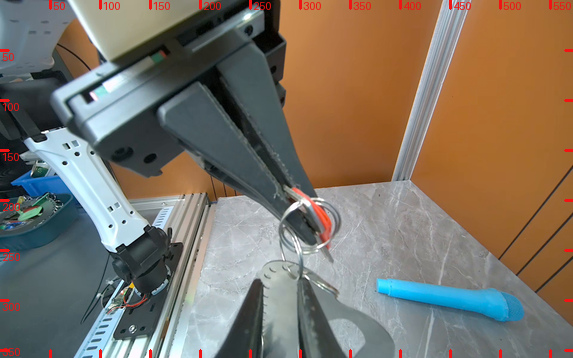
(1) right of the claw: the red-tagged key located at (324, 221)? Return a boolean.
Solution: True
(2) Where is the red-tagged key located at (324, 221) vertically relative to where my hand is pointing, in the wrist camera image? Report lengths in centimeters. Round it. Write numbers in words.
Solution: Up four centimetres
